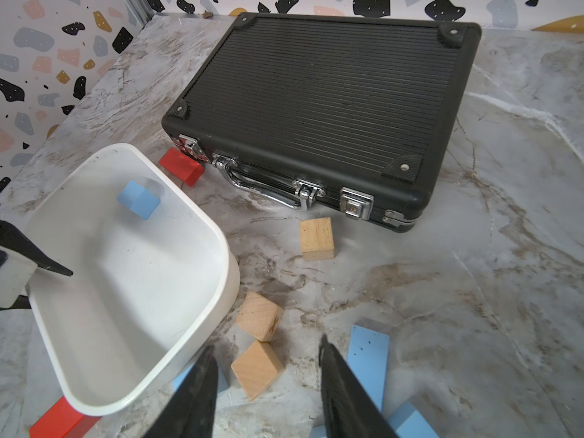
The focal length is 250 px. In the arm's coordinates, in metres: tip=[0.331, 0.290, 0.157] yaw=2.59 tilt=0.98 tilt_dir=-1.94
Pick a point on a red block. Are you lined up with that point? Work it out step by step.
Red block: at (176, 161)
Spot straight below the gripper: (311, 359)
Offset right in the image ≈ -0.161 m
Offset up in the image ≈ 0.214 m
Image right, in the arm's axes = (cos(yaw), sin(yaw)) = (cos(2.59), sin(2.59)) = (-0.852, 0.524)
Image up, in the arm's axes = (-sin(yaw), cos(yaw)) = (-0.524, -0.852)
Move = offset right × image right + offset up × image up = -0.161 × (-0.852, 0.524) + 0.214 × (-0.524, -0.852) = (0.025, -0.267) m
Goal = tip + move = (0.331, 0.290) + (0.025, -0.267) = (0.356, 0.023) m
Length of the move = √(0.025² + (-0.267)²) = 0.268 m
Lined up (within 0.02 m)? 0.268 ≥ 0.02, so no
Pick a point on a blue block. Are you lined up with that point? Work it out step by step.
Blue block: at (134, 196)
Spot straight below the gripper: (311, 359)
Offset right in the image ≈ -0.188 m
Offset up in the image ≈ 0.152 m
Image right, in the arm's axes = (cos(yaw), sin(yaw)) = (cos(2.59), sin(2.59)) = (-0.852, 0.524)
Image up, in the arm's axes = (-sin(yaw), cos(yaw)) = (-0.524, -0.852)
Move = offset right × image right + offset up × image up = -0.188 × (-0.852, 0.524) + 0.152 × (-0.524, -0.852) = (0.081, -0.228) m
Goal = tip + move = (0.331, 0.290) + (0.081, -0.228) = (0.412, 0.062) m
Length of the move = √(0.081² + (-0.228)²) = 0.242 m
Lined up (within 0.02 m)? 0.242 ≥ 0.02, so no
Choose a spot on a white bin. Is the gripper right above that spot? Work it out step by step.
White bin: at (127, 318)
Spot straight below the gripper: (311, 359)
Offset right in the image ≈ -0.192 m
Offset up in the image ≈ 0.033 m
Image right, in the arm's axes = (cos(yaw), sin(yaw)) = (cos(2.59), sin(2.59)) = (-0.852, 0.524)
Image up, in the arm's axes = (-sin(yaw), cos(yaw)) = (-0.524, -0.852)
Move = offset right × image right + offset up × image up = -0.192 × (-0.852, 0.524) + 0.033 × (-0.524, -0.852) = (0.146, -0.129) m
Goal = tip + move = (0.331, 0.290) + (0.146, -0.129) = (0.477, 0.161) m
Length of the move = √(0.146² + (-0.129)²) = 0.195 m
Lined up (within 0.02 m)? 0.195 ≥ 0.02, so no
